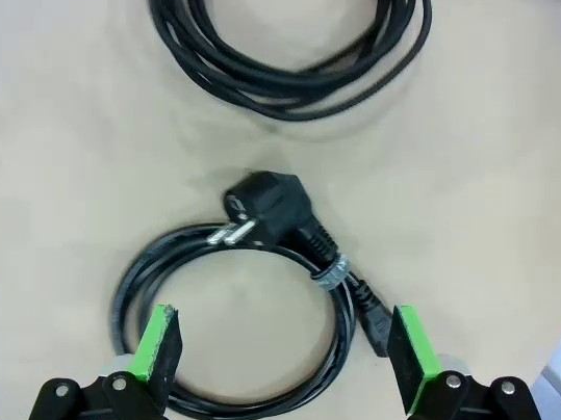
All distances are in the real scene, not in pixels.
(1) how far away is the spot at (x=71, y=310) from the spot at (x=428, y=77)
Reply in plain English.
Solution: From the spot at (x=428, y=77) to the spot at (x=71, y=310) it is 10 inches.
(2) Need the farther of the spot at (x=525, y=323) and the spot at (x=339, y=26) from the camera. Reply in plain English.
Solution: Of the spot at (x=525, y=323) and the spot at (x=339, y=26), the camera is farther from the spot at (x=525, y=323).
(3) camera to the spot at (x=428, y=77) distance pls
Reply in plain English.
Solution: The spot at (x=428, y=77) sits 8 inches from the camera.
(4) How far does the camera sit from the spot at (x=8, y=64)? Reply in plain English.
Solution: The camera is separated from the spot at (x=8, y=64) by 7 inches.
